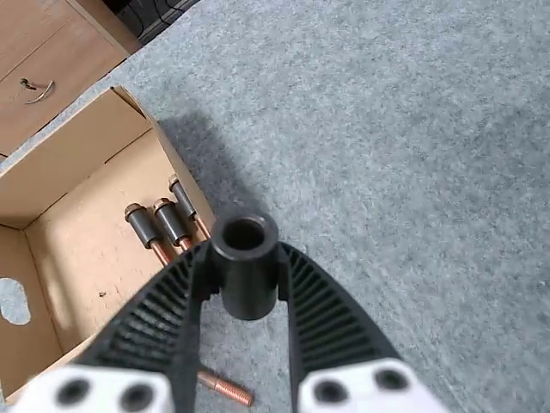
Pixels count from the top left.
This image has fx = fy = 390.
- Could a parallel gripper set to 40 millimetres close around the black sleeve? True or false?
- true
